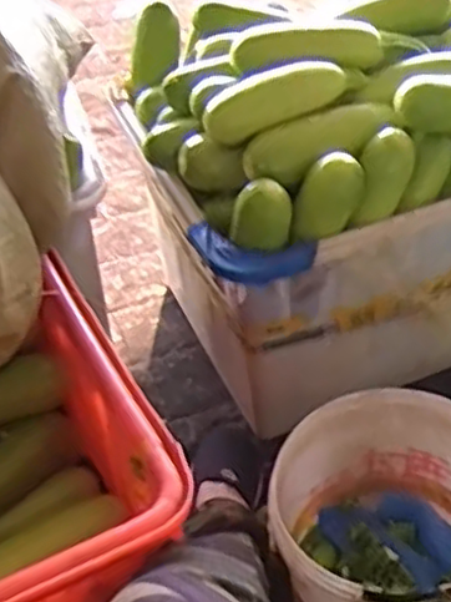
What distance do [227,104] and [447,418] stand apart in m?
0.434

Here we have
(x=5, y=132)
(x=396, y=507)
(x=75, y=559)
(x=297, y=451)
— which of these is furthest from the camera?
(x=396, y=507)

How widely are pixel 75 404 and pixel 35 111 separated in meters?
0.314

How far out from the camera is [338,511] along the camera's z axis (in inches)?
40.23

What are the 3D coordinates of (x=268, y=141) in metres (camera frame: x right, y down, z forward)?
(0.050, -0.181, 0.981)

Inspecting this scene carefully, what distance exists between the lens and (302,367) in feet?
3.643

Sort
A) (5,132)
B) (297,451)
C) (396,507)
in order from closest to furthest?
1. (5,132)
2. (297,451)
3. (396,507)

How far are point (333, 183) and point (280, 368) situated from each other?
266 millimetres

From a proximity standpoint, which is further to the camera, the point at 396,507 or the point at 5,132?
the point at 396,507

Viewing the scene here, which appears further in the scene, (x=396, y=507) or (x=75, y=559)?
(x=396, y=507)

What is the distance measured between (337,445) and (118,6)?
5.649 ft

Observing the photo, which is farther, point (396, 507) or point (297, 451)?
point (396, 507)

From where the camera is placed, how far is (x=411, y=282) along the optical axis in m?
1.029

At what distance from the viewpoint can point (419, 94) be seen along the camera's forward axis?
946 mm

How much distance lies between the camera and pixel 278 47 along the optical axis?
3.376 ft

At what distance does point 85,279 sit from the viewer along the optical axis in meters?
1.172

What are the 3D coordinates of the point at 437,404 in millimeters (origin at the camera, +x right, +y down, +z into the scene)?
(236, 115, 921)

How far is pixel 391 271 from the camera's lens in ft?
3.282

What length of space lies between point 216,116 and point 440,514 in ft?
1.772

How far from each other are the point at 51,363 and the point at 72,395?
0.059 metres

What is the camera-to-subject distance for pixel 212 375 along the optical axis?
1.303 metres

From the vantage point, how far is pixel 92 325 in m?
0.932

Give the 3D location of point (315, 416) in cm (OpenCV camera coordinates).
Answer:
(10.0, 12.9, 92.6)
